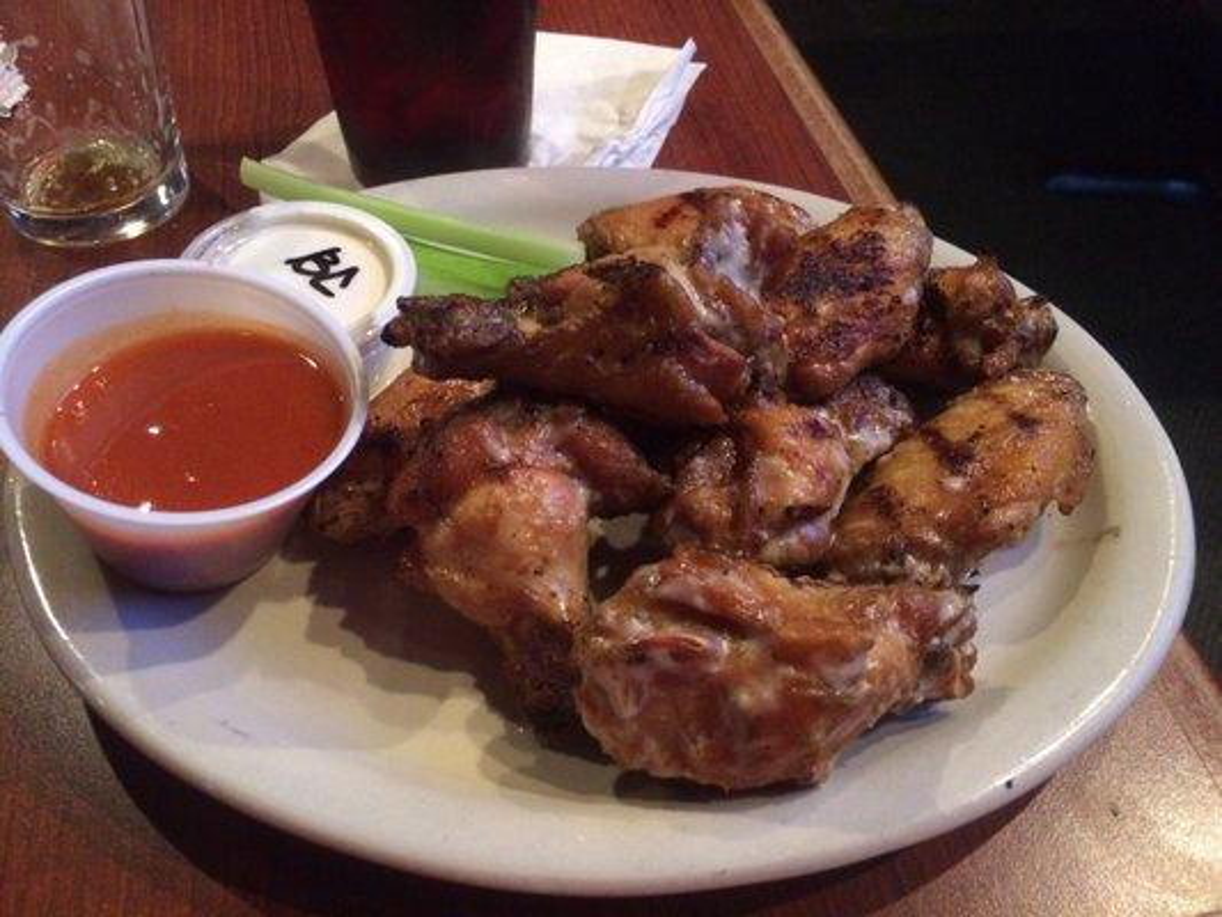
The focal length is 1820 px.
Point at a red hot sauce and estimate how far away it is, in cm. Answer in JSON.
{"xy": [196, 420], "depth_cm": 39.0}
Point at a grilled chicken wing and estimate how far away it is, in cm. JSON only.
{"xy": [760, 665], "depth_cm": 34.8}
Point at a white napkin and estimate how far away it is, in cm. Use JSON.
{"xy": [565, 106], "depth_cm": 54.7}
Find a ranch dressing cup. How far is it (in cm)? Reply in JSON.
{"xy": [324, 267], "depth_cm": 46.0}
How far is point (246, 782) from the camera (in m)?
0.353
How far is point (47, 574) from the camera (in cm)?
38.2
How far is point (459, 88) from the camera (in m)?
0.495
